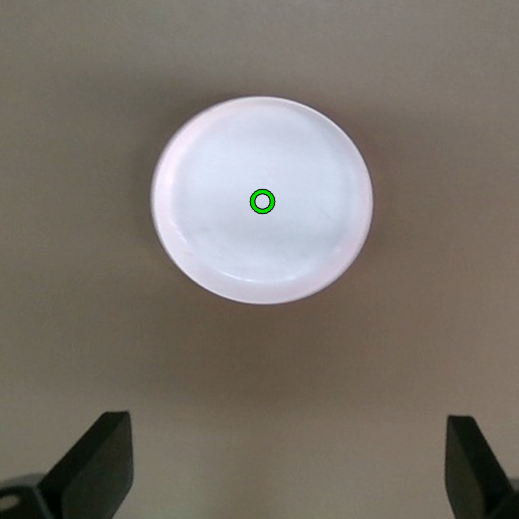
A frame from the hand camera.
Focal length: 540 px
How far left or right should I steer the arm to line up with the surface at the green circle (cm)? 4.4 cm to the left
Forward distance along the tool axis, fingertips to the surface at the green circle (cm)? 31.2 cm
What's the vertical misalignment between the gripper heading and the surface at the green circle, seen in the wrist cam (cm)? 5.2 cm up
